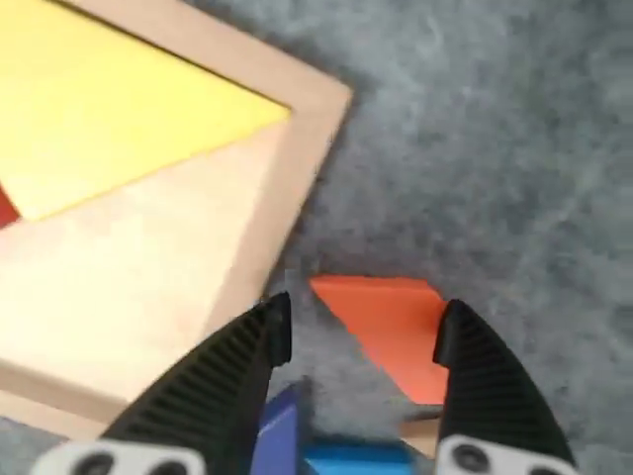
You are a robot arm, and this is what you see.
When pixel [359, 355] and pixel [264, 185] are compared by camera distance, the farther is pixel [359, 355].
A string stretched from pixel [489, 114] to pixel [459, 304] would measure 4.8 centimetres.
Pixel [426, 297] has a depth from the camera of 11.9 centimetres.
The nearer to the camera, of pixel [218, 27] and pixel [459, 304], is pixel [218, 27].
The scene depth at pixel [477, 304] is 12.8 centimetres.
Taking depth into account, pixel [426, 297] and pixel [477, 304] are 1.9 centimetres apart.
Judging by eye, pixel [489, 114] is 11.0 centimetres from the camera.
